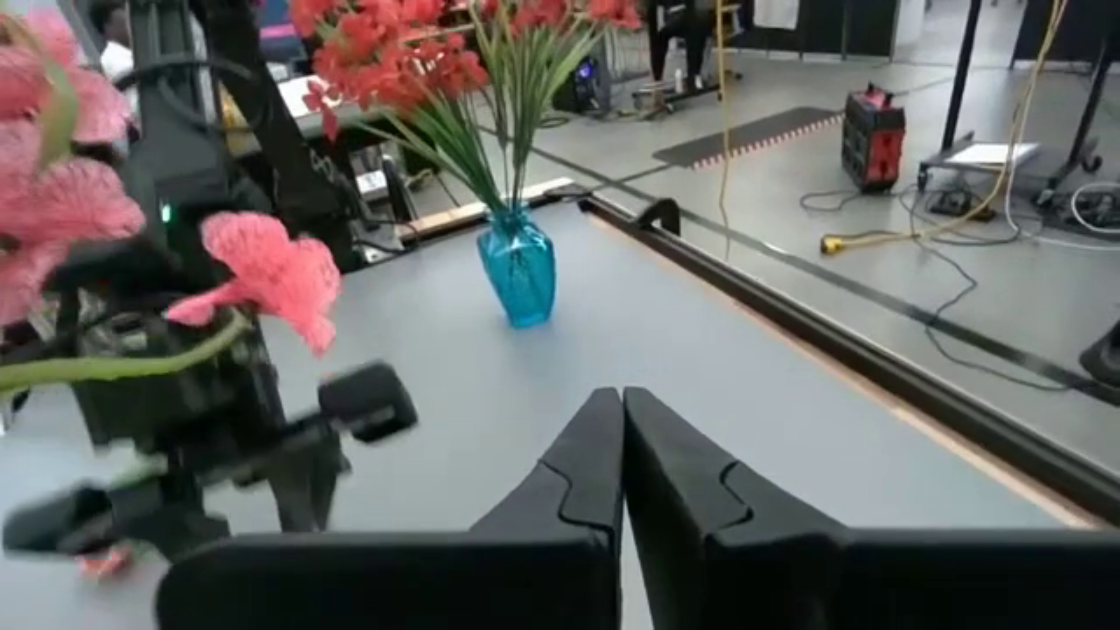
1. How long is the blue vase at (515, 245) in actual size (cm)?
12.5 centimetres
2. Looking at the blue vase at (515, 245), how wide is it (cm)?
7.1 centimetres
